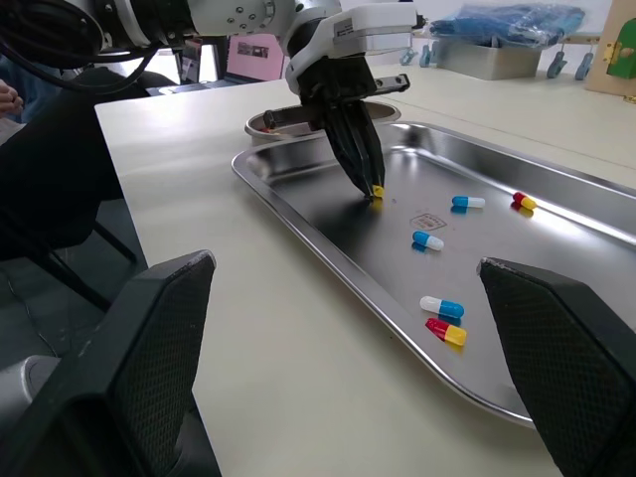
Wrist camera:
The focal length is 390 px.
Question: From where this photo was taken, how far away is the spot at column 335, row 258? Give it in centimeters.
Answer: 20.2 centimeters

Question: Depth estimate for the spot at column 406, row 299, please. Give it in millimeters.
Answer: 204 millimeters

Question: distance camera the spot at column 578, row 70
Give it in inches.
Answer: 27.3 inches

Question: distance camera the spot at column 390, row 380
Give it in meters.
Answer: 0.160 meters

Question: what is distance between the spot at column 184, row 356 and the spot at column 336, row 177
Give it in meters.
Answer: 0.275 meters

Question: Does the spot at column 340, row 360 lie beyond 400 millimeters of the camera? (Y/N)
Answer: N

